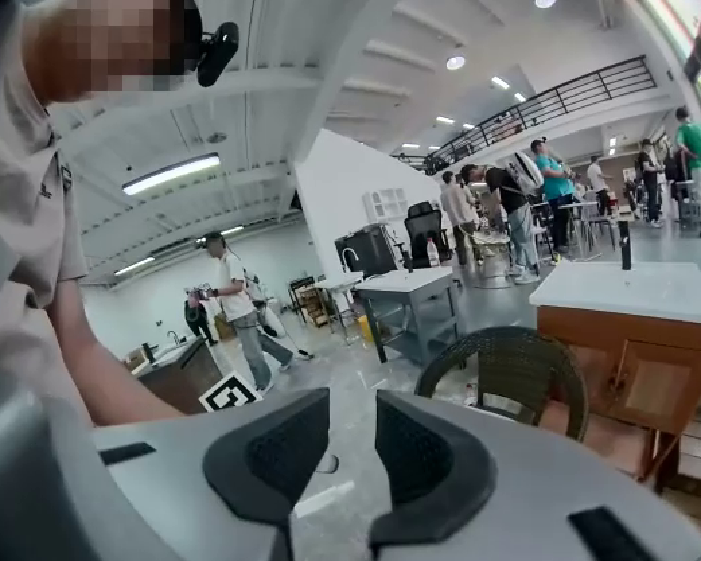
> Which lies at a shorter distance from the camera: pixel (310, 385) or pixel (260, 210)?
Pixel (310, 385).
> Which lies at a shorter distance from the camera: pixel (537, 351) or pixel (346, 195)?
Pixel (537, 351).
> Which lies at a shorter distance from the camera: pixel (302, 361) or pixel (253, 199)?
Pixel (302, 361).
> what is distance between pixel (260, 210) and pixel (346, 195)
Around 2.36m.
